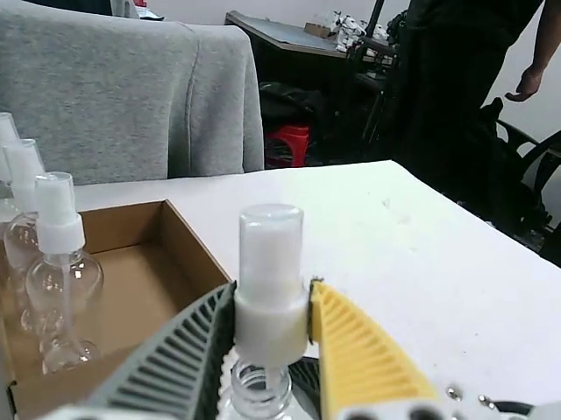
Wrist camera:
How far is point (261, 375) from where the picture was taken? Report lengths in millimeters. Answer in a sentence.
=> Point (261, 375) sits 126 mm from the camera.
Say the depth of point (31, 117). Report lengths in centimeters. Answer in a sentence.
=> The distance from the camera to point (31, 117) is 39.5 cm.
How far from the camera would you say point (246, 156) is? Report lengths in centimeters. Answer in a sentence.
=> Along the camera's viewing axis, point (246, 156) is 58.6 cm out.
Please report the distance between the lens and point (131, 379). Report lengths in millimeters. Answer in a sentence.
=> The distance from the camera to point (131, 379) is 83 mm.
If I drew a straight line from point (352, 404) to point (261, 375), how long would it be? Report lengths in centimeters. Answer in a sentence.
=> distance from point (352, 404) to point (261, 375) is roughly 5.4 cm
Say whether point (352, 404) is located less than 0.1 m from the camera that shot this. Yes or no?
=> yes
